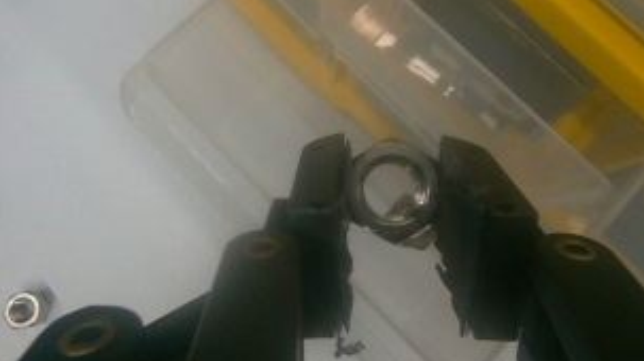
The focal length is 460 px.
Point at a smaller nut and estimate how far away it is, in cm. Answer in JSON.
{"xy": [28, 304], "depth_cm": 29.1}
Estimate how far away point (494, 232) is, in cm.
7.7
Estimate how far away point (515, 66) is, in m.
0.230
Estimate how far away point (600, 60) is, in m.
0.118
